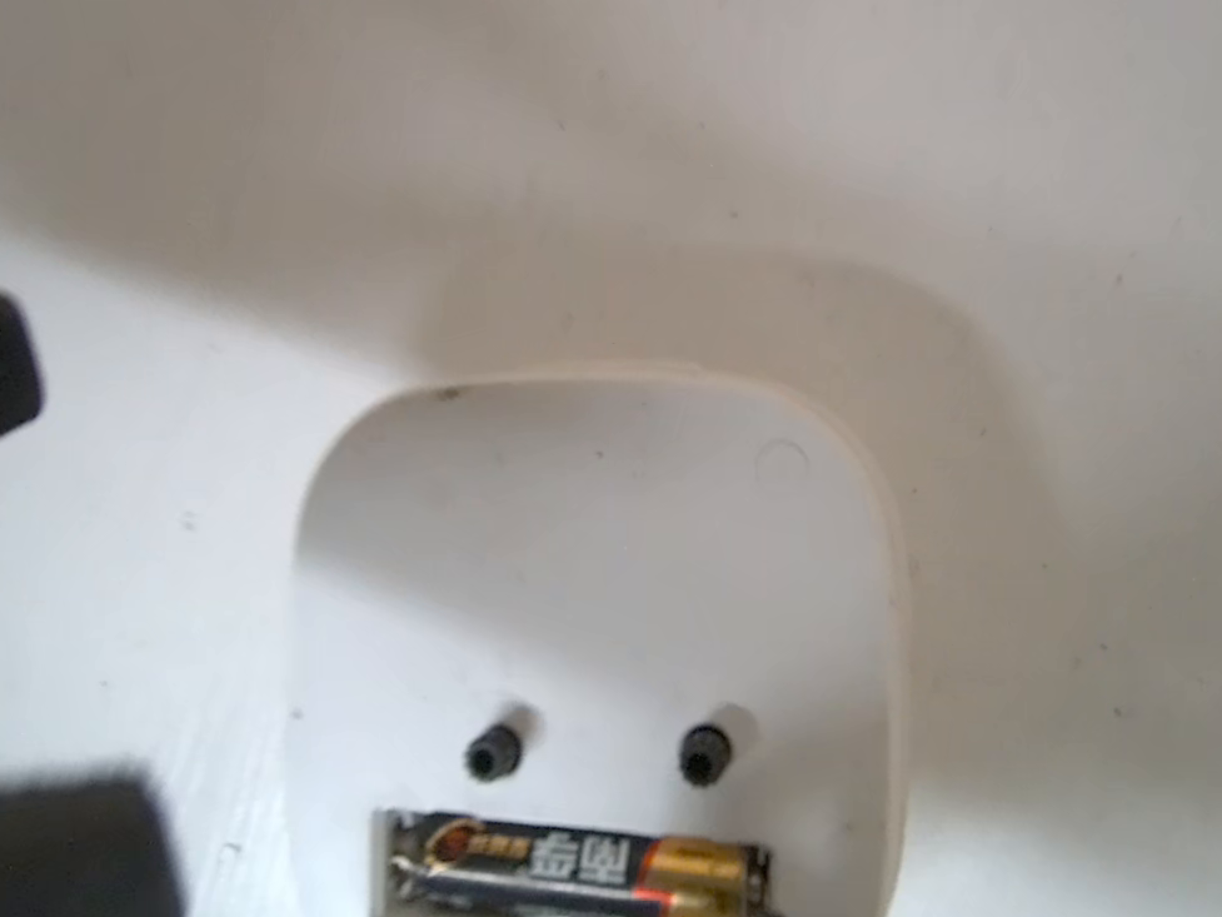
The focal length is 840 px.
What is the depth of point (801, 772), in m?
0.127
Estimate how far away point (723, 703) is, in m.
0.129
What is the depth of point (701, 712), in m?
0.130
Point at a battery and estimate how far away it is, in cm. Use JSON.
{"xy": [684, 888], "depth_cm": 12.8}
